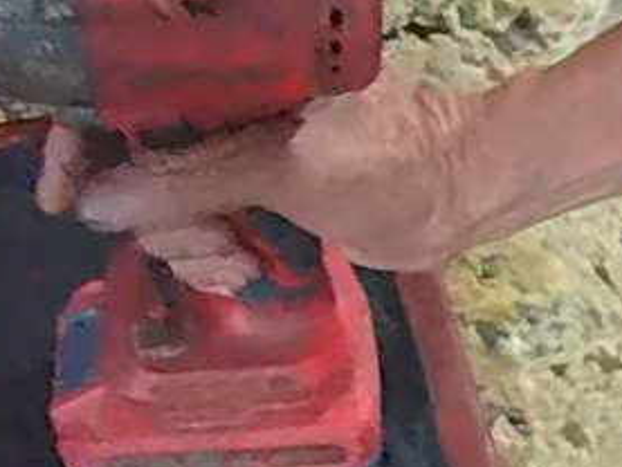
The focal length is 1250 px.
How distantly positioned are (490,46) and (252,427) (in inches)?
17.16

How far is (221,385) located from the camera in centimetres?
43.8

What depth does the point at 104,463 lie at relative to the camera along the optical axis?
1.535ft

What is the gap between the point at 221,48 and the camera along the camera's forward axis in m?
0.314

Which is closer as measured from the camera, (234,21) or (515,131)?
(234,21)

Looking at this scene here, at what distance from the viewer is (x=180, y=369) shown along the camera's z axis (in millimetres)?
434

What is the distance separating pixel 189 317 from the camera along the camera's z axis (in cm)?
44.1

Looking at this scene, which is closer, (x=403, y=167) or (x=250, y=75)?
(x=250, y=75)

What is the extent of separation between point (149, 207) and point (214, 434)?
124 millimetres

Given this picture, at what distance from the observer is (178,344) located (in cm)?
43.8

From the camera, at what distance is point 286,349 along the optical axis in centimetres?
43.2

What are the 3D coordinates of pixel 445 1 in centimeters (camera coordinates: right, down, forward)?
(8.7, -15.1, 81.2)

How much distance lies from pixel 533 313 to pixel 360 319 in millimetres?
216

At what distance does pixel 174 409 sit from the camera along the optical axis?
0.442m

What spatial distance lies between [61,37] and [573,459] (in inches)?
14.99

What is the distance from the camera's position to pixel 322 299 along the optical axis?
0.435m

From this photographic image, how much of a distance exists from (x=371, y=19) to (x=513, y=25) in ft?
1.729

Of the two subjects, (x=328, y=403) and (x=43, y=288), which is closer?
(x=328, y=403)

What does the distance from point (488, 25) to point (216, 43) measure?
53.4cm

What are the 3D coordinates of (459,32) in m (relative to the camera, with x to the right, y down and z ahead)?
(0.096, -0.130, 0.813)

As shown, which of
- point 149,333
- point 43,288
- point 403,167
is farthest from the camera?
point 43,288

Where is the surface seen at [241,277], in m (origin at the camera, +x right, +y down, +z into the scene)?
(-0.022, 0.014, 0.401)

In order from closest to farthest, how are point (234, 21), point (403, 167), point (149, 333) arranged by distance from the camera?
point (234, 21) < point (403, 167) < point (149, 333)
